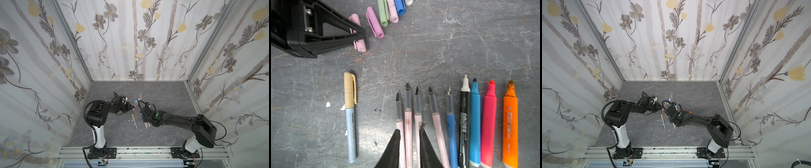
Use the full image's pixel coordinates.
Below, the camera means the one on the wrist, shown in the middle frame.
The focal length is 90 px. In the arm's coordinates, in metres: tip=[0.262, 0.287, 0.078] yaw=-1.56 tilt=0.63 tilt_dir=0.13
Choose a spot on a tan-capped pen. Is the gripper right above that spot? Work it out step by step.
Tan-capped pen: pixel (350, 116)
Spot straight below the gripper: (411, 122)
Offset right in the picture ≈ -0.098 m
Offset up in the picture ≈ 0.007 m
Picture right, in the arm's axes = (cos(yaw), sin(yaw)) = (cos(-1.56), sin(-1.56)) = (0.011, -1.000)
Picture up, in the arm's axes = (-sin(yaw), cos(yaw)) = (1.000, 0.011)
Move = offset right · picture right + offset up · picture up = -0.098 · (0.011, -1.000) + 0.007 · (1.000, 0.011) = (0.006, 0.098) m
Target = tip + move = (0.262, 0.287) + (0.006, 0.098) = (0.268, 0.385) m
Length of the move = √(0.006² + 0.098²) = 0.098 m
Lined up (within 0.02 m)? 0.098 ≥ 0.02, so no
